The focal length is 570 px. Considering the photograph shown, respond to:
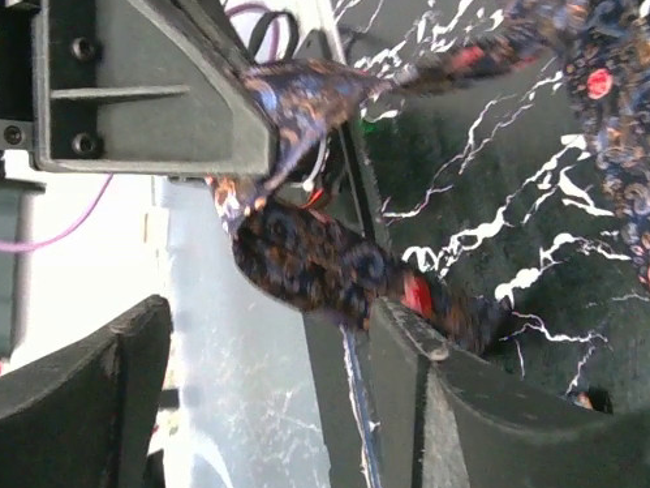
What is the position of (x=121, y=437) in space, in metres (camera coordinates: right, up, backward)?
(-0.037, -0.035, -0.101)

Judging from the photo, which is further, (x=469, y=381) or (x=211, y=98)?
(x=211, y=98)

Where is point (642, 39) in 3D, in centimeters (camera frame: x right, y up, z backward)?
(12.6, 8.1, -22.8)

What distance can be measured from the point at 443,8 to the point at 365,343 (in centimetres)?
21.8

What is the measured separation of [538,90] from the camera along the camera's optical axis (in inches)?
10.76

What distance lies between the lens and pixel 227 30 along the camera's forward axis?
0.166 m

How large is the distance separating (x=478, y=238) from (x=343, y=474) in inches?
7.90

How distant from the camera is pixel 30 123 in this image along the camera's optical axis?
6.92 inches

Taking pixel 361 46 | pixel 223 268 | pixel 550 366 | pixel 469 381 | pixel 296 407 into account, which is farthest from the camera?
pixel 223 268

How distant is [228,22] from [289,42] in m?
0.357

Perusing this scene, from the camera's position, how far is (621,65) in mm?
235

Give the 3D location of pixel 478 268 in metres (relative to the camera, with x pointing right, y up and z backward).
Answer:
(0.080, -0.013, -0.299)

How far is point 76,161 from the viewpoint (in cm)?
16.8

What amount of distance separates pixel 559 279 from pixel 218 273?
1.500 feet

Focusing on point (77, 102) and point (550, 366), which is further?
point (550, 366)

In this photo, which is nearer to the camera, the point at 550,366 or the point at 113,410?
the point at 113,410

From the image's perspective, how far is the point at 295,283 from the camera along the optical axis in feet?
0.547

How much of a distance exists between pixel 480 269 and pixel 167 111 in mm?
194

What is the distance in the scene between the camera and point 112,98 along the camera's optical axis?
16.5 cm

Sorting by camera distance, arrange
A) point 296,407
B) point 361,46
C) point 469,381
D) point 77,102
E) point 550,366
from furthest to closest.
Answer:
point 296,407 → point 361,46 → point 550,366 → point 77,102 → point 469,381

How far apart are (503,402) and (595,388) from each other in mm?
188

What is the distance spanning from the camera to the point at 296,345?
18.48 inches

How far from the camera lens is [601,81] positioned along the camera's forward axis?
9.54 inches
